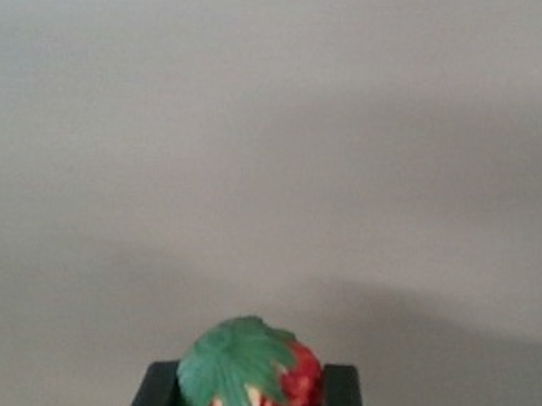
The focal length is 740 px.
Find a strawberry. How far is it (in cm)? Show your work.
Location: (248, 376)
Opposite edges: (182, 403), (320, 403)
Span in the image = 320 - 182 = 138 px
Physical span ≈ 2.7 cm
Distance = focal length * physical span / span in the image = 740 * 2.7 / 138 = 14.5 cm
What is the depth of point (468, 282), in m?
0.21
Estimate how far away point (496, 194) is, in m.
0.21
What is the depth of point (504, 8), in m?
0.20
